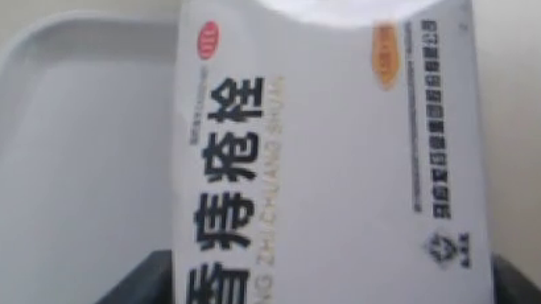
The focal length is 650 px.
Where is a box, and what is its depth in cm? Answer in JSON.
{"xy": [327, 222], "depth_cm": 10.1}
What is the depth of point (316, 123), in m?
0.107
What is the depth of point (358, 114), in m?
0.108
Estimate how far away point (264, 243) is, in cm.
10.0
